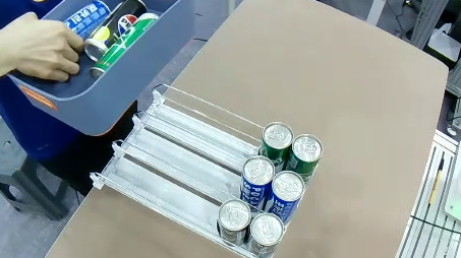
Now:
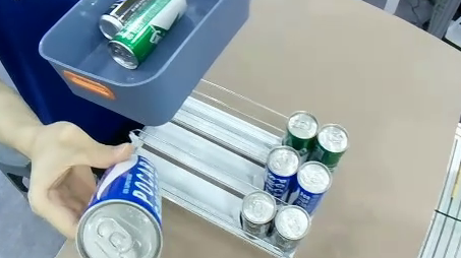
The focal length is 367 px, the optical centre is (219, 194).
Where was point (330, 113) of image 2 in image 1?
[307, 123]
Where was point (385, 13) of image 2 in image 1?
[365, 24]
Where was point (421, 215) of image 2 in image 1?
[396, 221]
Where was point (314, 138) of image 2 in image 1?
[289, 148]
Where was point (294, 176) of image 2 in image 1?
[269, 184]
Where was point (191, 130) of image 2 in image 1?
[172, 140]
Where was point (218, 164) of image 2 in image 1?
[197, 173]
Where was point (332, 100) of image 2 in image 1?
[309, 110]
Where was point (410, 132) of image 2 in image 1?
[386, 141]
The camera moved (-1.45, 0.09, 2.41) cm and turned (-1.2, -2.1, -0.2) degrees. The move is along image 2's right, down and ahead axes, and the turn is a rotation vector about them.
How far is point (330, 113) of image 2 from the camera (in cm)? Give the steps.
Match in image 1: (307, 123)
Lens distortion: too large to triangulate
Depth by eye ≈ 73.2 cm
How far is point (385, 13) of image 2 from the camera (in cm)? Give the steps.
Match in image 1: (365, 24)
Lens distortion: too large to triangulate
Depth by eye ≈ 84.2 cm
